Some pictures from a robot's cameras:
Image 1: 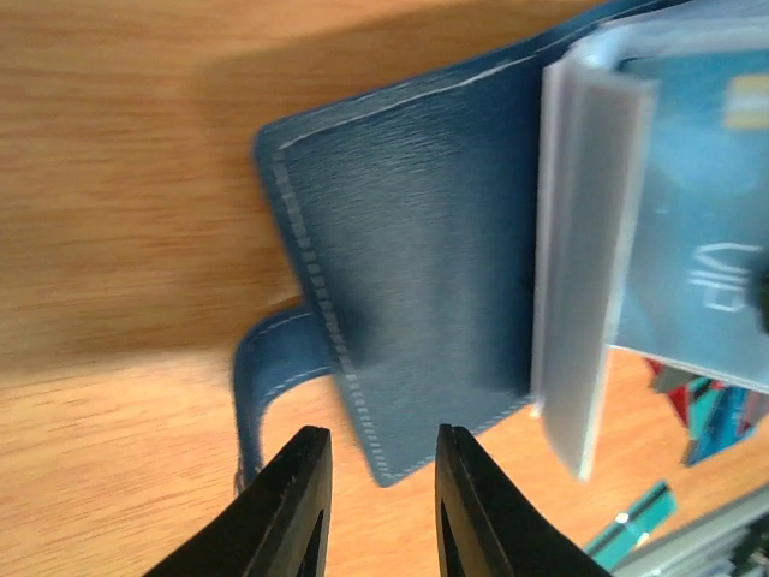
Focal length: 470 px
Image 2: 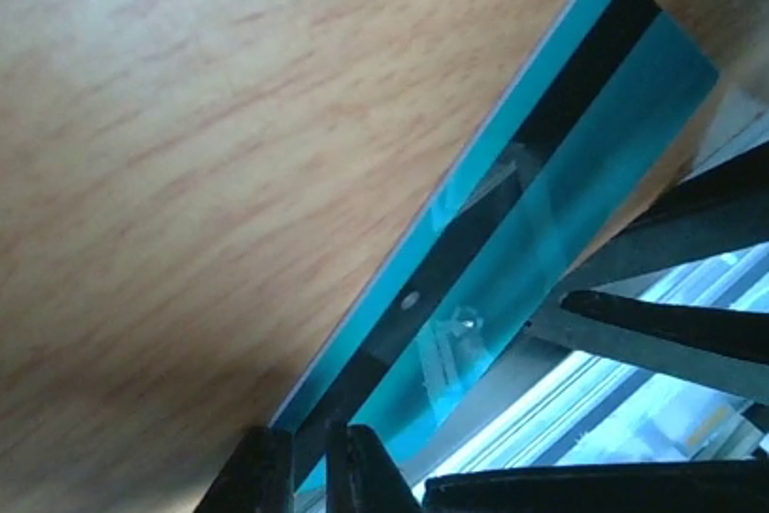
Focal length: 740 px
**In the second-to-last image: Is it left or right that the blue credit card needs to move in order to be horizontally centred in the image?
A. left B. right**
A. left

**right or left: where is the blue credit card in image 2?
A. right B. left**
A. right

